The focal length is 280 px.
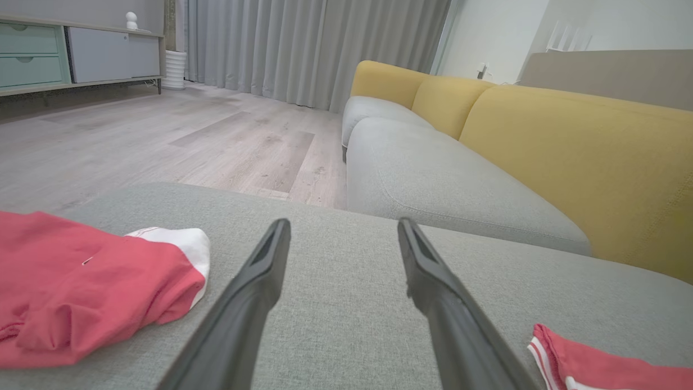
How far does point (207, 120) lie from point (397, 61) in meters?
2.432

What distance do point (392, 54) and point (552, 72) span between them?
2283 millimetres

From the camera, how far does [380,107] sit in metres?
1.988

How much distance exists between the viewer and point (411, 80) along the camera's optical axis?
263.3 cm

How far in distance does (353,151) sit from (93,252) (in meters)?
1.089

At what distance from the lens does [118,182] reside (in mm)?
1020

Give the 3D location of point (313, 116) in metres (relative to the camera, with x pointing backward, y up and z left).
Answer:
(-3.024, 0.853, 0.363)

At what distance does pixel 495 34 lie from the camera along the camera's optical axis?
6.791 ft

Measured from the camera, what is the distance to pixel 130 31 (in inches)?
76.44

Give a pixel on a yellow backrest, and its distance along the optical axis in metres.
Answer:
[572,159], 0.827 metres

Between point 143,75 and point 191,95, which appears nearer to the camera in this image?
point 143,75

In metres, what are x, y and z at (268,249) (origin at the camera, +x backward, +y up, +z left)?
(-0.088, -0.018, 0.025)

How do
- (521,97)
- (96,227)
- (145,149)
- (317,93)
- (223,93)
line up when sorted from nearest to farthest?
(96,227) → (521,97) → (145,149) → (223,93) → (317,93)

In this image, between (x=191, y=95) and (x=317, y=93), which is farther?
(x=317, y=93)

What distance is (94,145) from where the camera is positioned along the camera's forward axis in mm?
1262

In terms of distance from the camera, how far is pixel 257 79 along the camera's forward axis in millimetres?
3452

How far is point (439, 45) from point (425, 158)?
3.112 meters

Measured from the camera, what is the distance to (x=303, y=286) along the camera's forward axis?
0.830 feet
